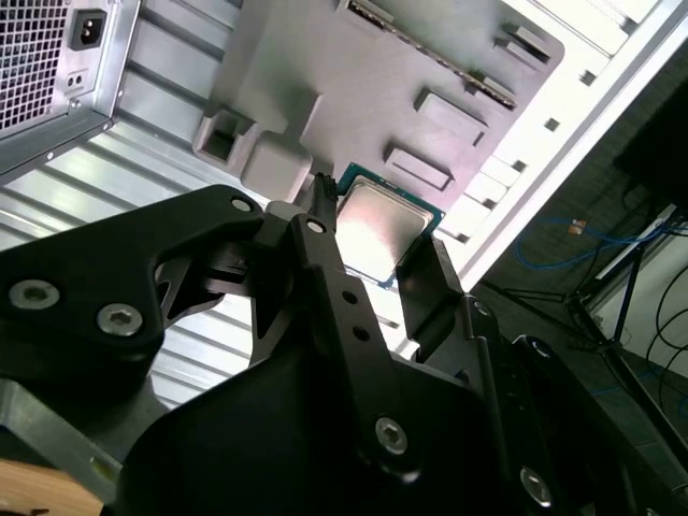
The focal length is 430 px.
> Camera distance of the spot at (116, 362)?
approximately 6.2 centimeters
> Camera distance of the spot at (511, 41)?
approximately 28.5 centimeters
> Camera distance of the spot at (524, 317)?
approximately 149.3 centimeters
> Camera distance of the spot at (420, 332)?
approximately 13.7 centimeters
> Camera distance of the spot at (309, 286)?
approximately 9.2 centimeters
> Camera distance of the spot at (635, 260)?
approximately 116.1 centimeters
